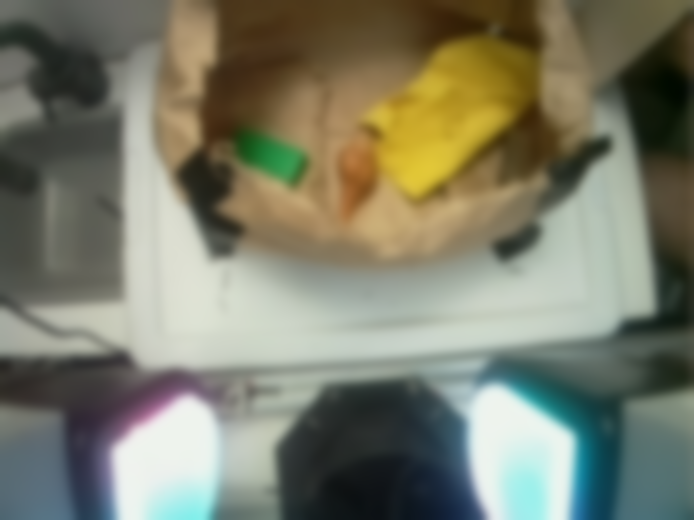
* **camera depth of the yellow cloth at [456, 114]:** 11 inches
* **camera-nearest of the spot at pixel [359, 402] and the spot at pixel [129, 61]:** The spot at pixel [359, 402]
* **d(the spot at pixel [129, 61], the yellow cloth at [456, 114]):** 12 inches
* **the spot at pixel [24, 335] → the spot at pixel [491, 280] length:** 17 inches
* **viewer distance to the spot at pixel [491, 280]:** 12 inches
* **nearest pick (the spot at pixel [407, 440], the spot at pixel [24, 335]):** The spot at pixel [407, 440]
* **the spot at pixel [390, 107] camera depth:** 12 inches
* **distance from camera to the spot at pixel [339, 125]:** 12 inches
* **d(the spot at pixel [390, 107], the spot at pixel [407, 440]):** 10 inches
